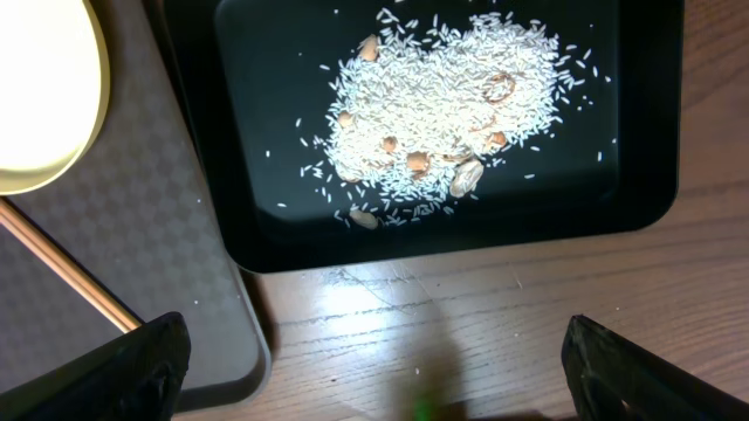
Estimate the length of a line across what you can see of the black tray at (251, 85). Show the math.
Actual span ≈ 27.7 cm
Opposite edges: (192, 136), (678, 136)
Apparent span = 678 - 192 = 486 px
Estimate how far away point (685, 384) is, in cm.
6.3
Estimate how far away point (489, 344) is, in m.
0.291
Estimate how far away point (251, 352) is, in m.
0.308
